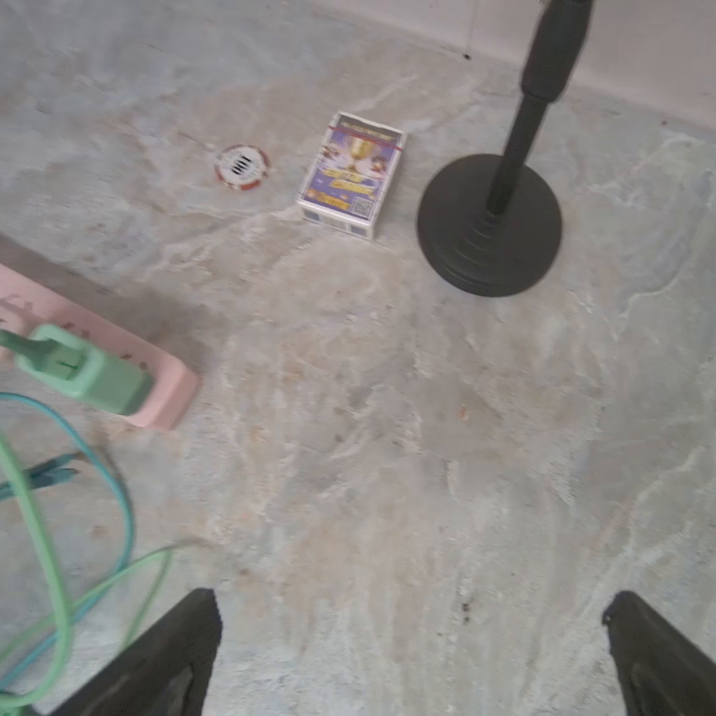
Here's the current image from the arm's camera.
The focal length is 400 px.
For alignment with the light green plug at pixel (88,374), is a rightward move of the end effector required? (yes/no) no
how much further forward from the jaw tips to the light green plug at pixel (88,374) Close to 119mm.
